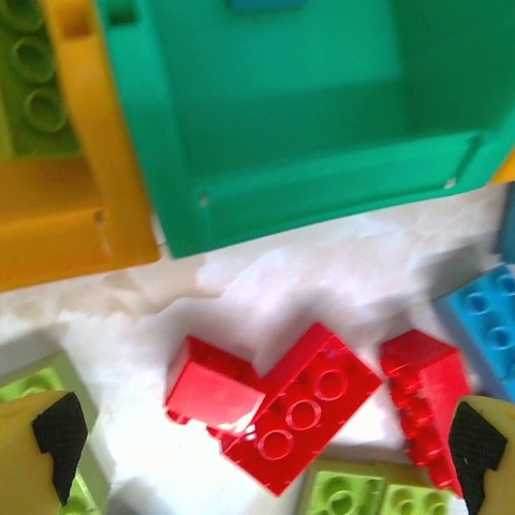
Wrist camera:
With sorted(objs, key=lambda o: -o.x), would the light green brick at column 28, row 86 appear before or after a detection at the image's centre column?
after
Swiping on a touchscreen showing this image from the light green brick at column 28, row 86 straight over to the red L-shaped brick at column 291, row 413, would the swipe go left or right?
right
